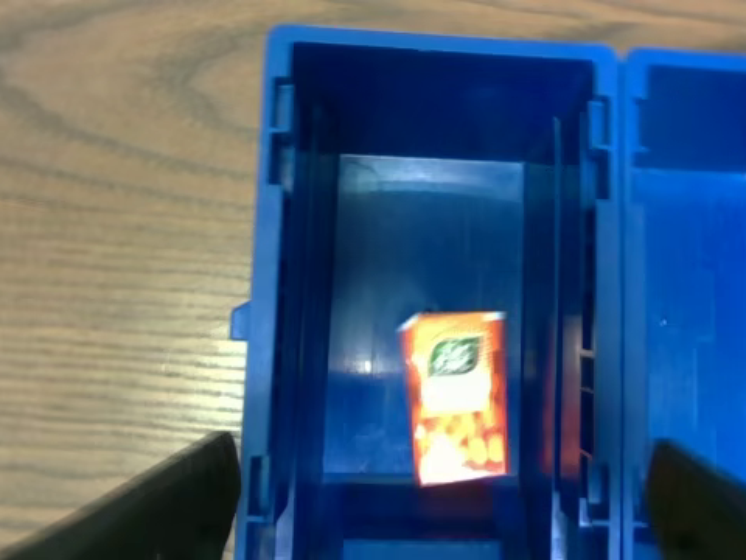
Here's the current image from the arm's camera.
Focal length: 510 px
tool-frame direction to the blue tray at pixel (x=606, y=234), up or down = up
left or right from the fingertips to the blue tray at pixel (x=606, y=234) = right
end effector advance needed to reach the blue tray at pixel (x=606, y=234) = 5.8 cm
